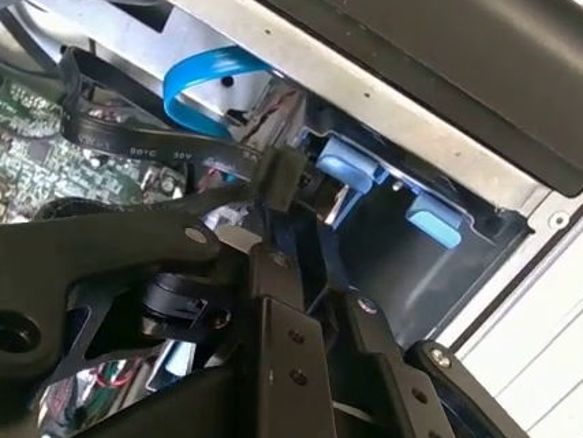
camera proximity point x=111, y=247 vs point x=74, y=163 = Point x=111, y=247
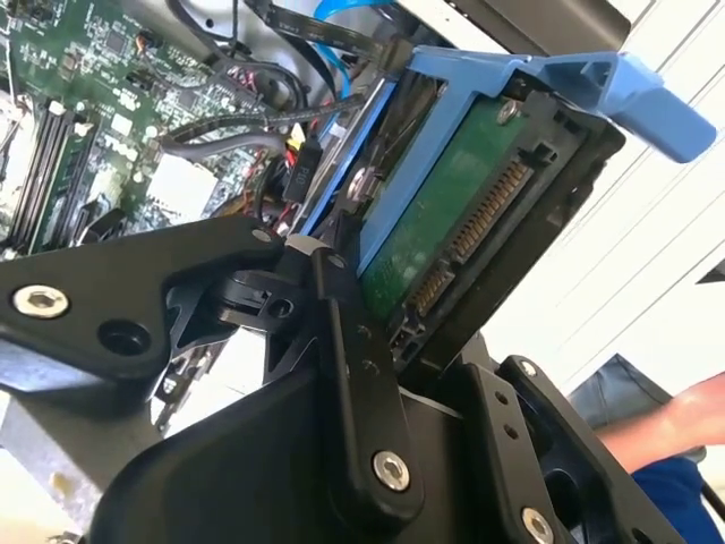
camera proximity point x=544, y=96 vs point x=593, y=332 = Point x=544, y=96
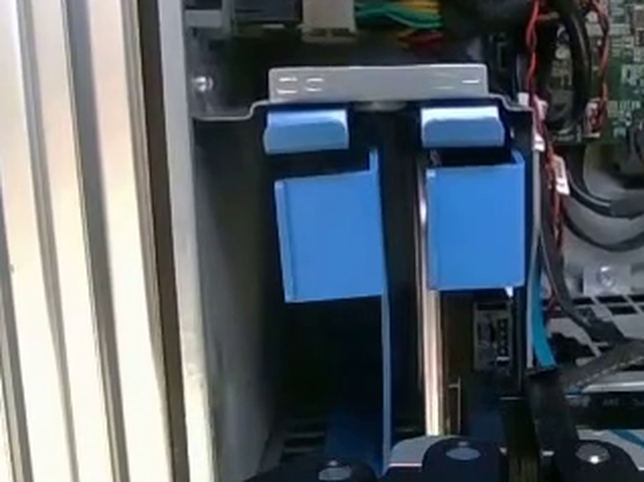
camera proximity point x=527, y=275 vs point x=435, y=456 = Point x=435, y=456
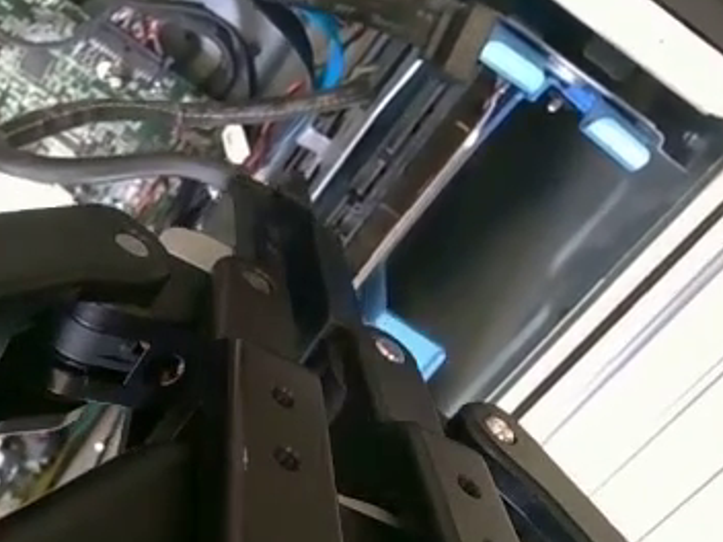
camera proximity point x=148, y=331 vs point x=572, y=11 = Point x=148, y=331
